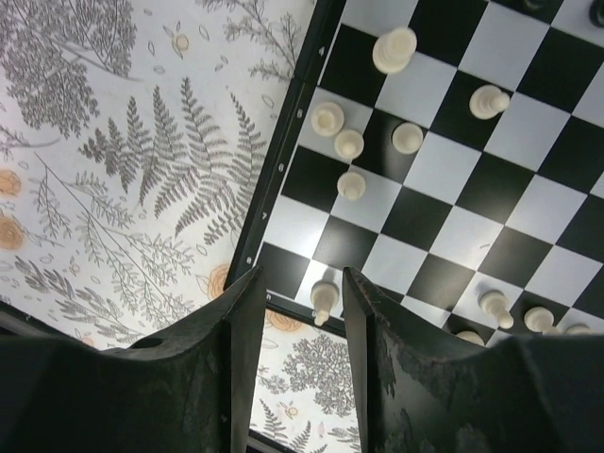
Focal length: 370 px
1. Looking at this photo, which direction (right or left) should the gripper shift to avoid the small chequered black-bordered board at (495, 205)?
1: left
2: right
1: left
2. is the cream-white pawn at (489, 101) sitting to the left of the fingers?
1: Yes
2: No
2: No
3. In the image, does the small chequered black-bordered board at (495, 205) appear up or down from the cream-white pawn at (489, 101)?
1: up
2: down
2: down
